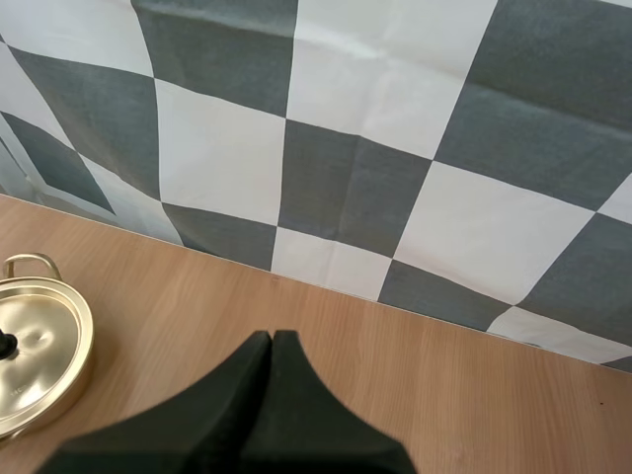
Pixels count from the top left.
Input: Determine whether the spot at 211,248 or the spot at 183,60 is closer to the camera.
A: the spot at 211,248
B: the spot at 183,60
Output: B: the spot at 183,60
Input: I want the depth gap: how far behind the spot at 589,152 is the spot at 208,93?
A: 18 cm
B: 8 cm
Output: B: 8 cm
Input: Along the viewing direction, how far away is the spot at 411,94?
A: 60 cm
B: 20 cm
C: 34 cm
D: 11 cm
Output: C: 34 cm
